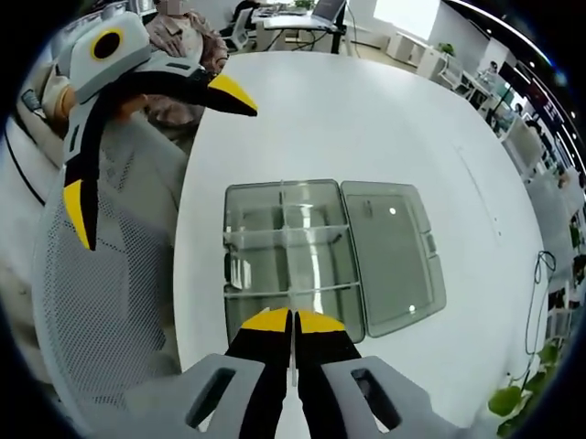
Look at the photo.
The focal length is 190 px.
[request] Please tell me the depth of the spot at pixel [399, 197] as seen from the camera.
(A) 381 mm (B) 215 mm
[reply] B
[request] Kindly provide the distance between the spot at pixel [285, 291] and the spot at pixel [295, 109].
(A) 306 mm (B) 187 mm (C) 69 mm (D) 114 mm
[reply] A
[request] Compute the depth of the spot at pixel [290, 126] in camera coordinates.
(A) 1193 mm (B) 589 mm (C) 291 mm
[reply] C
[request] i need the depth for the spot at pixel [397, 284]
(A) 172 mm (B) 736 mm (C) 356 mm
[reply] A
[request] Which is farther away in this picture, the spot at pixel [285, 291] or the spot at pixel [279, 177]?
(A) the spot at pixel [285, 291] (B) the spot at pixel [279, 177]
[reply] B
[request] Tell me: the spot at pixel [295, 109] or the spot at pixel [406, 363], which is nearer the camera?
(A) the spot at pixel [406, 363] (B) the spot at pixel [295, 109]
[reply] A
[request] Work out how far the spot at pixel [290, 126] is from the spot at pixel [406, 363].
(A) 189 mm (B) 383 mm
[reply] B
